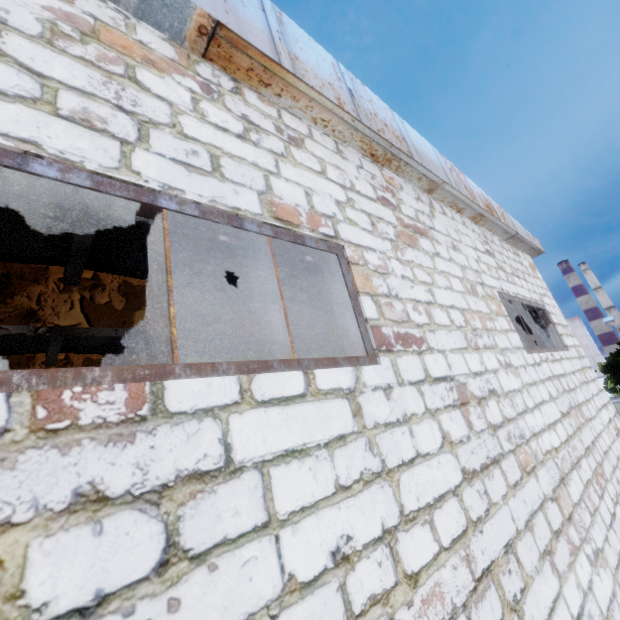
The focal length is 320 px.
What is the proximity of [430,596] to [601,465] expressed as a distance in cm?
466

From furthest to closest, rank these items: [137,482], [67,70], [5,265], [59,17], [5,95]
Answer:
1. [5,265]
2. [59,17]
3. [67,70]
4. [5,95]
5. [137,482]

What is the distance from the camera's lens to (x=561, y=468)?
3636 mm

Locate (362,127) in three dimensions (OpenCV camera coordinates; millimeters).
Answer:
(585, -2026, 3498)

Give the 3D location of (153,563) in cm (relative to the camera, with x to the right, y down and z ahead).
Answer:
(-53, 85, 108)

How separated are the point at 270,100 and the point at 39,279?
4853 millimetres

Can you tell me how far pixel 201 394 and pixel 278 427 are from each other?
0.42m

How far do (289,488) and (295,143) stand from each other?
2.77 metres

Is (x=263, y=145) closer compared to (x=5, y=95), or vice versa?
(x=5, y=95)

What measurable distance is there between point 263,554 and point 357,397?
0.98 m

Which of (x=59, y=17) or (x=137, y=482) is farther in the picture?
(x=59, y=17)

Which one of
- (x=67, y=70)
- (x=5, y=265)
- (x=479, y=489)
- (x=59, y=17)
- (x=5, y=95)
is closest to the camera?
(x=5, y=95)

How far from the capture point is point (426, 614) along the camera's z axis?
5.48 ft

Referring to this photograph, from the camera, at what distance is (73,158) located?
4.95 ft

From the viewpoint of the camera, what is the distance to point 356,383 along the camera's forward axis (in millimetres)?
2080

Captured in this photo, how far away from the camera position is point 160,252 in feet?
18.6

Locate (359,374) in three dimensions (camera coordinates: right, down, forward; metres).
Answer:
(0.33, 0.43, 2.13)

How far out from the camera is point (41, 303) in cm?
509

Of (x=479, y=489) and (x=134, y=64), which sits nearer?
(x=134, y=64)

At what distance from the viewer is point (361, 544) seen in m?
1.61

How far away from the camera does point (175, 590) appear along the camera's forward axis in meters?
1.09

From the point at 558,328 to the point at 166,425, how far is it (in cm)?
808

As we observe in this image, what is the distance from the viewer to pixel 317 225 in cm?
258
